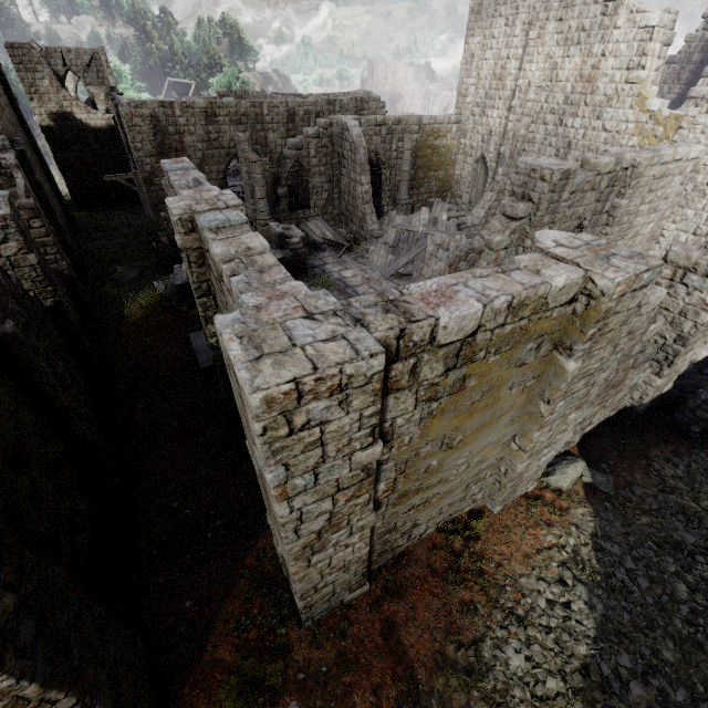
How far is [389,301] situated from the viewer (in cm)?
404

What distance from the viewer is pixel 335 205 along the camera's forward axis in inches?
898

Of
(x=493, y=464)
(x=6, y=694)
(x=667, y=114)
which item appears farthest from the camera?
(x=667, y=114)

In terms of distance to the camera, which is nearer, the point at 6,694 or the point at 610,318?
the point at 6,694

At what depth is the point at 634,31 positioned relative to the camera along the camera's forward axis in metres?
15.4

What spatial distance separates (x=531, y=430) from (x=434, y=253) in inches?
251

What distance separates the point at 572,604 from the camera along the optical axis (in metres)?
6.75

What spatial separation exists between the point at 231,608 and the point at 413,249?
649 inches

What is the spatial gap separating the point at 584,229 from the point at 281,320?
46.3 feet

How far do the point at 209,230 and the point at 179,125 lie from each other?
1936cm

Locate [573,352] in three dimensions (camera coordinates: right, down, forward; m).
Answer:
(3.31, -0.02, 5.33)

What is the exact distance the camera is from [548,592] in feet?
22.6

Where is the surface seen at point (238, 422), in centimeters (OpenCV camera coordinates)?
(-315, 186, 966)

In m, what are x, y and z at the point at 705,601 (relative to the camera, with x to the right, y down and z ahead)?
(6.71, 4.73, 6.77)

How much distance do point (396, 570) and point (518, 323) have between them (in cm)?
569

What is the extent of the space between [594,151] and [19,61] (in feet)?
122

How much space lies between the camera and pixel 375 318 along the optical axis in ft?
12.4

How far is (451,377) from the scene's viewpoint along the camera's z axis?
182 inches

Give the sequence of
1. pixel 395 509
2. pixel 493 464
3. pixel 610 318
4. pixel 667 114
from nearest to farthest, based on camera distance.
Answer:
pixel 610 318 → pixel 395 509 → pixel 493 464 → pixel 667 114

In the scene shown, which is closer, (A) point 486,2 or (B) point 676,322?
(B) point 676,322

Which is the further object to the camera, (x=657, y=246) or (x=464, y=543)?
(x=657, y=246)

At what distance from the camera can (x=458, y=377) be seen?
4.70 meters

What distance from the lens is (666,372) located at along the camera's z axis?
905 centimetres
